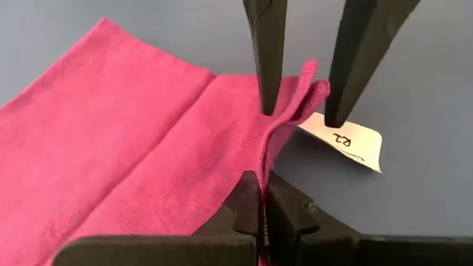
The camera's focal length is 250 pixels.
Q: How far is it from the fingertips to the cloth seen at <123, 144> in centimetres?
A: 9.8
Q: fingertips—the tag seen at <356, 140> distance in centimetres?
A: 6.3
